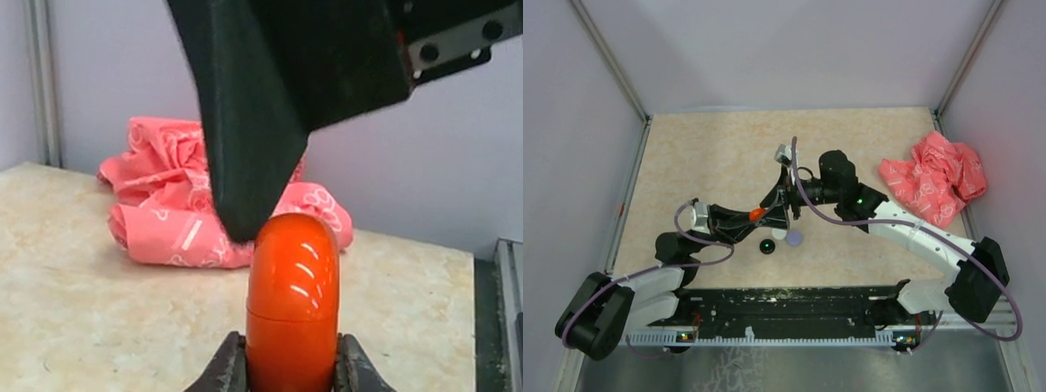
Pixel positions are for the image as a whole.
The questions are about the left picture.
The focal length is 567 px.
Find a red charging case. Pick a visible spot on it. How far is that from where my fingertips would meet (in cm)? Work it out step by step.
Where the fingertips would meet: pixel (294, 347), depth ≈ 14.9 cm
Red charging case: pixel (292, 310), depth ≈ 11.5 cm
Forward = object depth − fingertip depth = 11.5 − 14.9 = -3.4 cm
Right of the fingertips ≈ -0.1 cm
Down from the fingertips ≈ -1.2 cm
Total distance = √(forward² + right² + down²) = √((-3.4)² + (-0.1)² + (-1.2)²) = 3.6 cm
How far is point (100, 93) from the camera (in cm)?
88.4
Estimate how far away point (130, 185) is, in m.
0.72
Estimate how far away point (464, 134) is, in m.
0.76
